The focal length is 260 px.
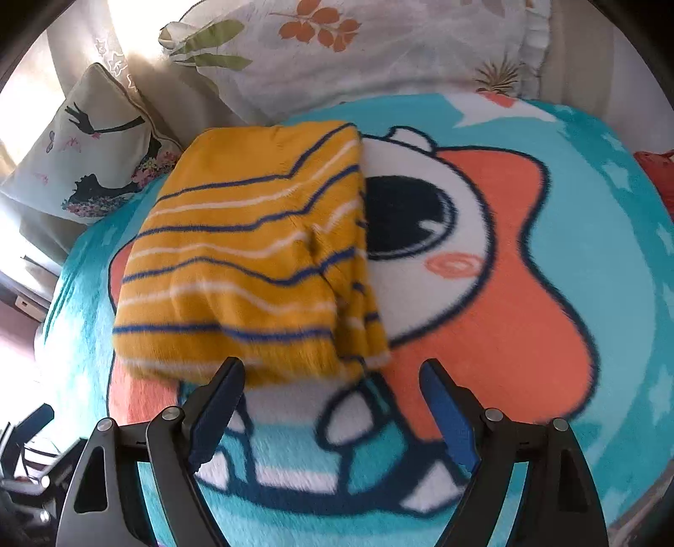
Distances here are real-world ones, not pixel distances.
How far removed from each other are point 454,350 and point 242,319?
0.114m

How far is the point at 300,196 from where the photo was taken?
0.480ft

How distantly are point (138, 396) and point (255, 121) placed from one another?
0.365 metres

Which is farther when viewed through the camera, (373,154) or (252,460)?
(373,154)

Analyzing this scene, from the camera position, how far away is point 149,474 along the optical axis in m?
0.138

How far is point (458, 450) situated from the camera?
6.8 cm

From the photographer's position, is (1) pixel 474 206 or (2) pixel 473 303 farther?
(1) pixel 474 206

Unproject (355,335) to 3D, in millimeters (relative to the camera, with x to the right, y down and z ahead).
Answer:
(10, 21, 115)

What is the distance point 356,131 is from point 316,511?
0.264m

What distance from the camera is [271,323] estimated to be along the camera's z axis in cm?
10.7

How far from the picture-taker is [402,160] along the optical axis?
0.205 meters

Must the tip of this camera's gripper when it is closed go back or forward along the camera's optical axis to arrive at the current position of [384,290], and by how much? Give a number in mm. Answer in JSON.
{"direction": "forward", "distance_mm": 31}

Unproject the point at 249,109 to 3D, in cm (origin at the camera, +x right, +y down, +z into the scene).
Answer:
(-11.3, -24.5, 27.7)

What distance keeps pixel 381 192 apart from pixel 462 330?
0.399ft

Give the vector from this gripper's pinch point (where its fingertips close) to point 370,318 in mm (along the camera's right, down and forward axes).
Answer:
(18, -22, 0)

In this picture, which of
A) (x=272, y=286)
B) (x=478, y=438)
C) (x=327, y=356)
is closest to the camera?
(x=478, y=438)

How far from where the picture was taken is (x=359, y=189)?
146mm

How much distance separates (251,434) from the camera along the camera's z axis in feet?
0.464

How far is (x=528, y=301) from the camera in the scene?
0.430 feet

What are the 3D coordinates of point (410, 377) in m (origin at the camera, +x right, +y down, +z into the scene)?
(0.044, 0.050, 0.135)

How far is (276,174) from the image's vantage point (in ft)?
0.537

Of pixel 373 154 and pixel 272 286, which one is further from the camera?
pixel 373 154

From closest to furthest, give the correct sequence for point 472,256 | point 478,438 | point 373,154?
1. point 478,438
2. point 472,256
3. point 373,154

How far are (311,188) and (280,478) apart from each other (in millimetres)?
179

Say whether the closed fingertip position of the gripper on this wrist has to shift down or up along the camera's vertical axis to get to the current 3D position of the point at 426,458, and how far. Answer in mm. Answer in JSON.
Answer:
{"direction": "down", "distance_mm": 56}

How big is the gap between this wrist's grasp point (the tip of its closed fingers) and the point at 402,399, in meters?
0.045

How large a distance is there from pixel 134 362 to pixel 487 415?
0.568 ft
